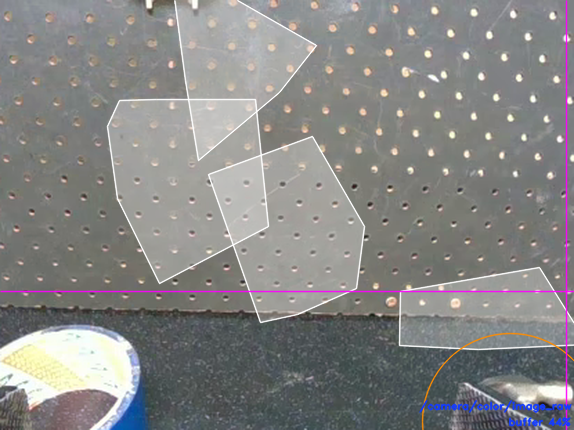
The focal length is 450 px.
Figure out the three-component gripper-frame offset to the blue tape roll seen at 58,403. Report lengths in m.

To get to the blue tape roll seen at 58,403: 0.115 metres to the left, 0.139 metres down and 0.125 metres forward.

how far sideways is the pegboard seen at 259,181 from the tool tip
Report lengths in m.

Looks like 0.007 metres to the right.

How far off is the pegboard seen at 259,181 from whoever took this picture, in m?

The camera is 0.318 metres from the pegboard seen at 259,181.

